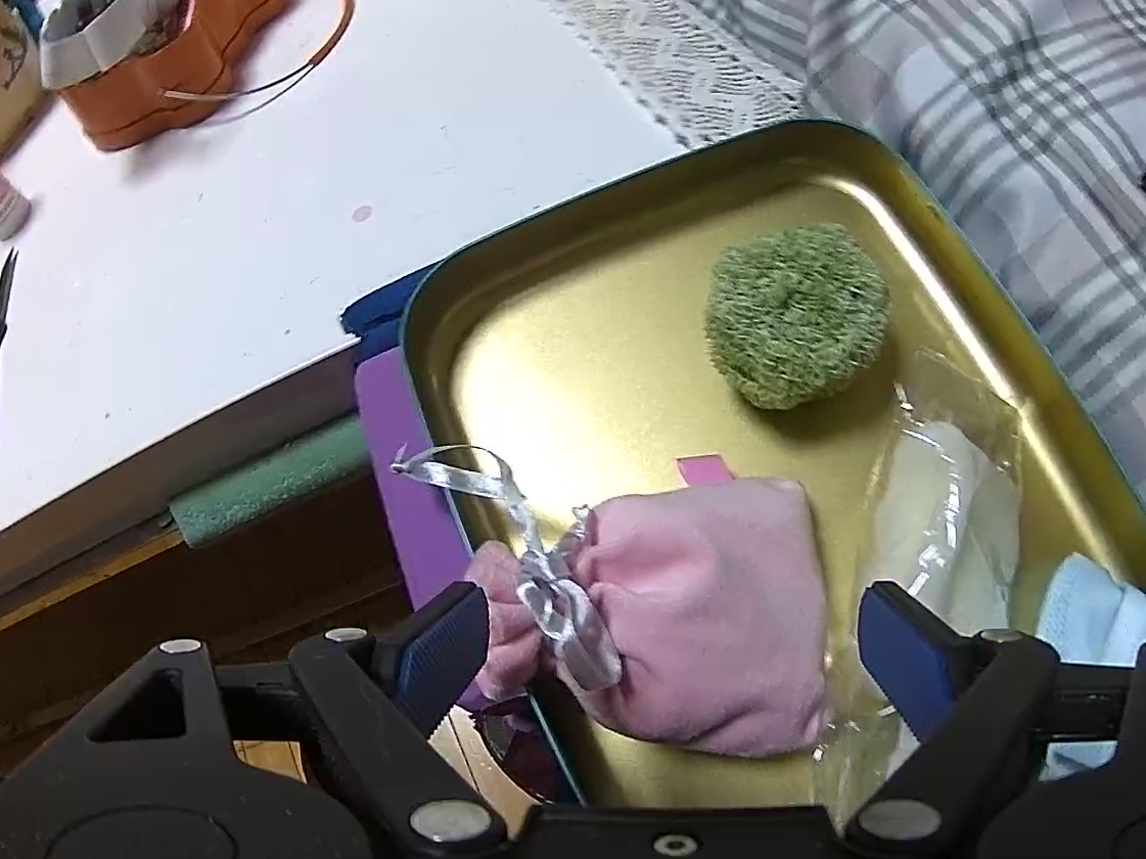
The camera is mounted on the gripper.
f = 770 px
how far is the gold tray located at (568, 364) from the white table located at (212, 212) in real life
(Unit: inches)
about 9.6 in
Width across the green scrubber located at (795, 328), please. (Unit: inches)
about 2.4 in
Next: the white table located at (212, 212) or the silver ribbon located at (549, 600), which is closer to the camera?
the silver ribbon
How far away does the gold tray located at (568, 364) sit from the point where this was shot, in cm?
about 27.6 cm
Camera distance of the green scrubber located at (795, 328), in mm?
about 231 mm
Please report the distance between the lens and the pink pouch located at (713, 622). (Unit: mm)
about 193 mm
